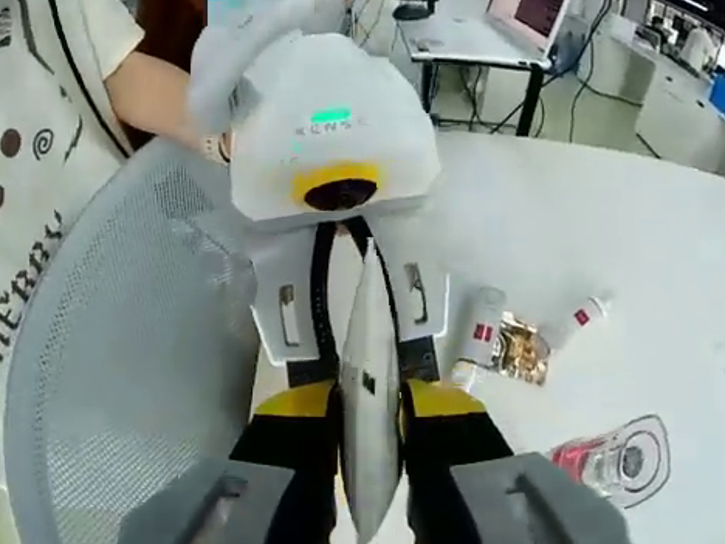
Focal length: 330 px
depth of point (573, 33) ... 2373 mm
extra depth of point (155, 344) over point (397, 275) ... 94 mm
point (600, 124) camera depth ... 2006 mm
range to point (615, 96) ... 2368 mm
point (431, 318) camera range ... 143 mm
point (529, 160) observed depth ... 460 mm
